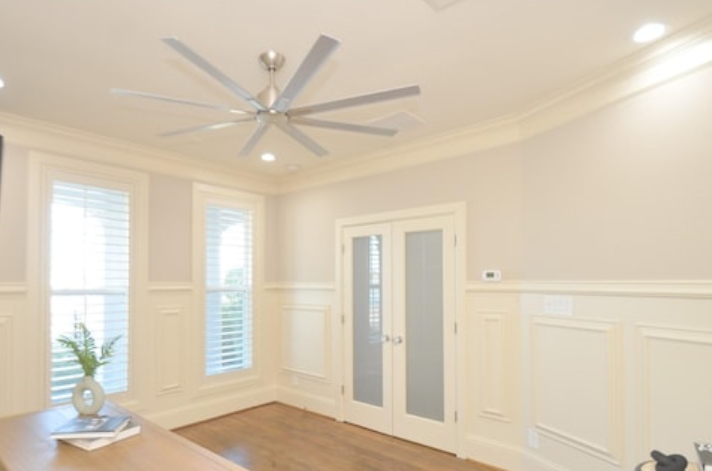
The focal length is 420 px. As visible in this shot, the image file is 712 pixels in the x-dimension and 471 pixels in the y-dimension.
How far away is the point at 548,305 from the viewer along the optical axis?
10.3 feet

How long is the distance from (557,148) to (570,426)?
1.94 m

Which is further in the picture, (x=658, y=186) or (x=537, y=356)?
(x=537, y=356)

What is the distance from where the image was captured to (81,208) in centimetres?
348

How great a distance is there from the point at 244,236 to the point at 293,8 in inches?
126

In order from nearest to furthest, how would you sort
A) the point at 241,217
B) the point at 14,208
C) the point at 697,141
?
the point at 697,141
the point at 14,208
the point at 241,217

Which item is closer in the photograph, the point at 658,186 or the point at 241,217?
the point at 658,186

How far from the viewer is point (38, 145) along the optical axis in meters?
3.24

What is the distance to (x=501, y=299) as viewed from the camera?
3.47 meters

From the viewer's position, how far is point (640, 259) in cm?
260

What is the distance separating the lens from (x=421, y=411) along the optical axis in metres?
3.84

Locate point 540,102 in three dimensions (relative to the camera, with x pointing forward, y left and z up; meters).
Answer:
(3.21, -1.32, 0.95)

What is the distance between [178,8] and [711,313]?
3052 millimetres

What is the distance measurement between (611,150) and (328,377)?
3325mm

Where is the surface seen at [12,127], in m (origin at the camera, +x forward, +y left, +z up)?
(3.11, 2.70, 0.84)

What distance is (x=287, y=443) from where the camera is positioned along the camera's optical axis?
369 centimetres

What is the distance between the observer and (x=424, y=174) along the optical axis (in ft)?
13.3

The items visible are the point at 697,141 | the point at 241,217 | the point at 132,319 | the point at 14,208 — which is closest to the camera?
the point at 697,141

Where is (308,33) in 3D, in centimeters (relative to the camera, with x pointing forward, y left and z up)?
(223, 26, 104)

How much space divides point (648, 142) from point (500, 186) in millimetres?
1099

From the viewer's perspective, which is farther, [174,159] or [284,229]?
[284,229]

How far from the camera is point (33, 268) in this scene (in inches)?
123

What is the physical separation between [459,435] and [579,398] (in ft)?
3.65
